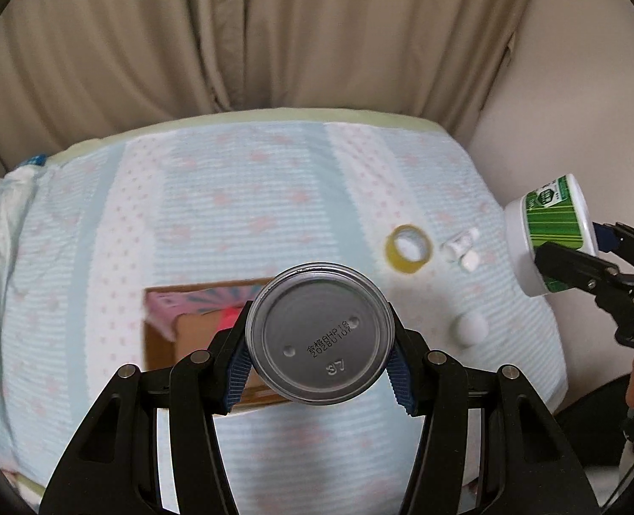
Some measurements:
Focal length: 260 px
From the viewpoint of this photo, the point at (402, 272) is 48.8 centimeters away.
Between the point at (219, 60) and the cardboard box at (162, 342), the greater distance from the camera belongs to the point at (219, 60).
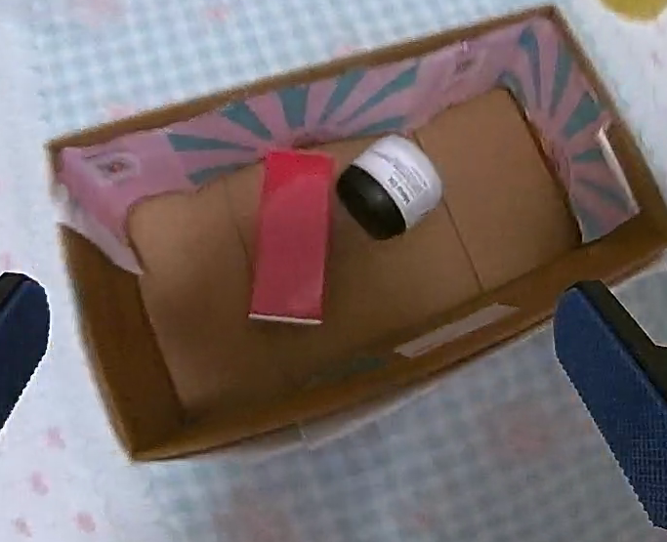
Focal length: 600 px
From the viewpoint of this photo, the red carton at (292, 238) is 33.4 centimeters away.
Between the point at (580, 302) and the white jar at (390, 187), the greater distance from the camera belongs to the white jar at (390, 187).
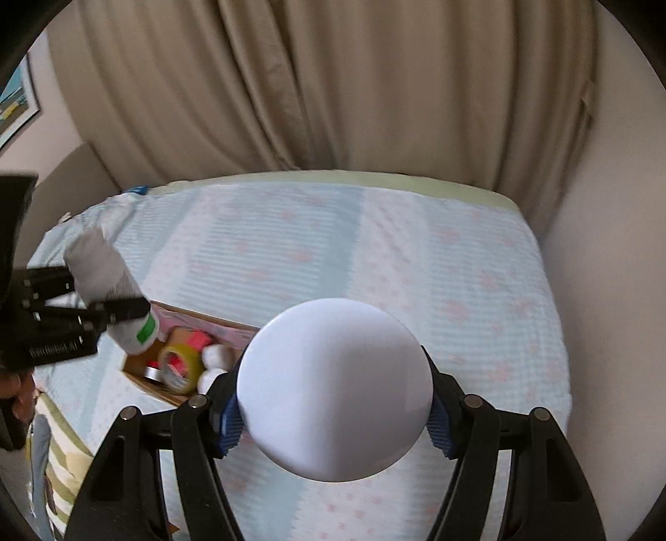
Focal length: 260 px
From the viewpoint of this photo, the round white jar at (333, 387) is 7.5 centimeters away.
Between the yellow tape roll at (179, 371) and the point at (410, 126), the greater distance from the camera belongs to the point at (410, 126).
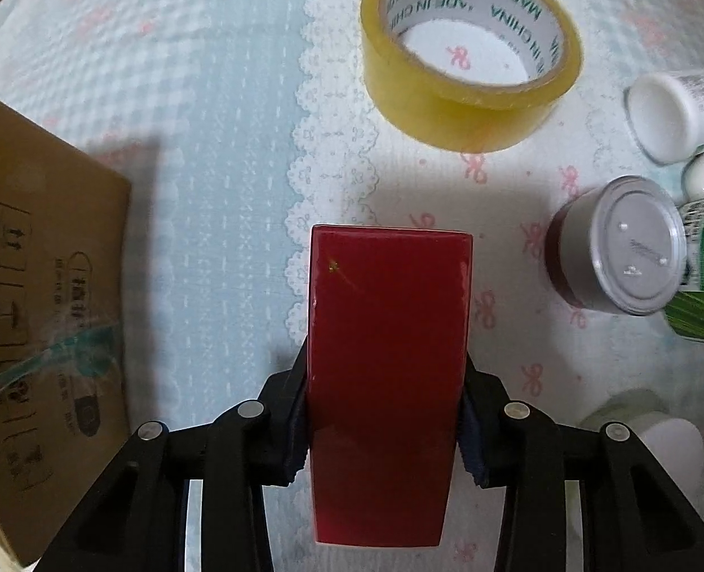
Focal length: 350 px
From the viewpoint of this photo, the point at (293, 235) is 11.7 centimeters away.
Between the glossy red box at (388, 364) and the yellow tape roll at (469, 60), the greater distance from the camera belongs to the yellow tape roll.
